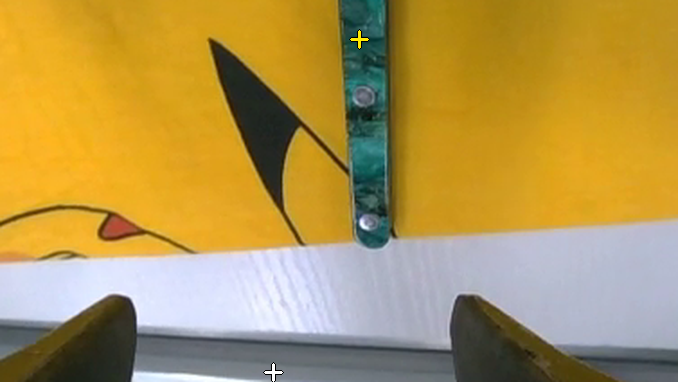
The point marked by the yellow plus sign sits 76 mm from the gripper's fingertips.
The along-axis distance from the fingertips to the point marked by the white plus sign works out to 60 mm.
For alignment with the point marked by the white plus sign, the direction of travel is left.
